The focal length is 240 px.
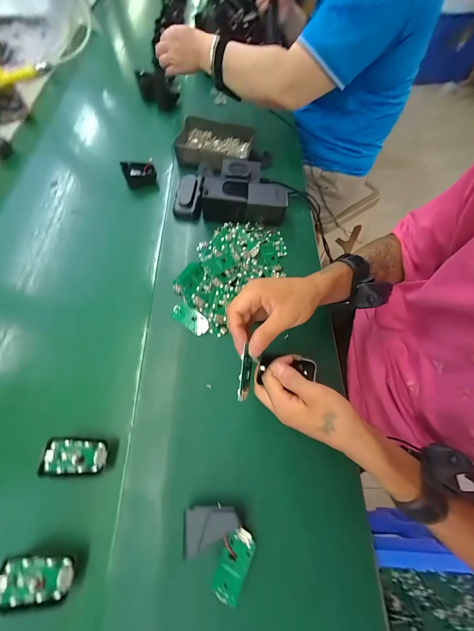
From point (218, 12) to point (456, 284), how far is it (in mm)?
1109

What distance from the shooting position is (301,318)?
28.2 centimetres

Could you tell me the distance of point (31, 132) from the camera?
64.9 centimetres

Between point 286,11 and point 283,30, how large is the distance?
4.5cm

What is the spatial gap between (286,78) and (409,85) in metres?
0.326

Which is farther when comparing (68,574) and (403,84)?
(403,84)

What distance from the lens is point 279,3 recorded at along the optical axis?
62.5 cm

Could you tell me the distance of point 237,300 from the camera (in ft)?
0.900

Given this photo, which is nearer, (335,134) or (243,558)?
(243,558)

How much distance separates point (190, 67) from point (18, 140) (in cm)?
46.3

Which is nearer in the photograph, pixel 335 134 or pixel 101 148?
pixel 335 134

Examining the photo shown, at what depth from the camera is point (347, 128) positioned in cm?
62.8

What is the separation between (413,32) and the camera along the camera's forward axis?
46.6cm

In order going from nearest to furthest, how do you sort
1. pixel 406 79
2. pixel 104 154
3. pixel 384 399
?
pixel 384 399, pixel 406 79, pixel 104 154

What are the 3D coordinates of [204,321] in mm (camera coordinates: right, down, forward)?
(-51, 10, 382)

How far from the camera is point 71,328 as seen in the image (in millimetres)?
653

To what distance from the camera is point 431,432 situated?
327 mm

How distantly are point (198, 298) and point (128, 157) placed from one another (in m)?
1.505

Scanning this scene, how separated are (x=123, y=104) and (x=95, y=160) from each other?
417 mm

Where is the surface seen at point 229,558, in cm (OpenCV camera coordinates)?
(-0.9, 26.7, 26.6)

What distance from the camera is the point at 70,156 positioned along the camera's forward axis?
132.9cm

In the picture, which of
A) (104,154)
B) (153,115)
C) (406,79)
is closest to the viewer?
(406,79)

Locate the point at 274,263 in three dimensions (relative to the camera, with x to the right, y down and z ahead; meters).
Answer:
(0.068, -0.094, 0.437)
